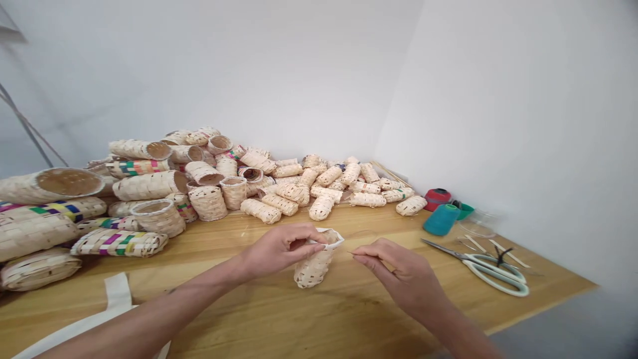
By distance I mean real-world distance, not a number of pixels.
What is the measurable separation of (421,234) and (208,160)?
0.70 m

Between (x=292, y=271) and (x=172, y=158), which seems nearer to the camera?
(x=292, y=271)

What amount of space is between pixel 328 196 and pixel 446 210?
30.0cm

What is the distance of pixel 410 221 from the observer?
466 mm

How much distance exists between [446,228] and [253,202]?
0.51m

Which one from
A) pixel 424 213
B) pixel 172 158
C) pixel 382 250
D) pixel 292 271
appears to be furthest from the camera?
pixel 424 213

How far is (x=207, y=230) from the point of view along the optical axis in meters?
0.38

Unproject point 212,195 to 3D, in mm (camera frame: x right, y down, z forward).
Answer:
(-254, 49, 383)

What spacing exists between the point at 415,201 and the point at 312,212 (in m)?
0.34

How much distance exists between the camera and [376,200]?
504 mm

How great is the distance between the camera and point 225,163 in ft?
1.64

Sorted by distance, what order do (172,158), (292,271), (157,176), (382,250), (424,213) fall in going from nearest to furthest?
(382,250) → (292,271) → (157,176) → (172,158) → (424,213)

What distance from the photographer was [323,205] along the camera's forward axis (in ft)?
1.45

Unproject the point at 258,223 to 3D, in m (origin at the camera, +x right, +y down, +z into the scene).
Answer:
(-0.156, 0.151, 0.415)

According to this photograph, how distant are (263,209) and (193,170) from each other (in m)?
0.23

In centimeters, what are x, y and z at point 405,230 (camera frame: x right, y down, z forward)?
(23.5, 17.8, 42.2)

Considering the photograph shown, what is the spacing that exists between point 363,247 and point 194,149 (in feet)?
1.90

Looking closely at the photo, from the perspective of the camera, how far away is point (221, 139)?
21.48 inches

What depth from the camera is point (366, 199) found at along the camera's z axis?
1.650ft

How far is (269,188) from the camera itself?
0.51m

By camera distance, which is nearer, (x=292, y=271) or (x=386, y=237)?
(x=292, y=271)

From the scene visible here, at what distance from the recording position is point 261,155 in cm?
54.3
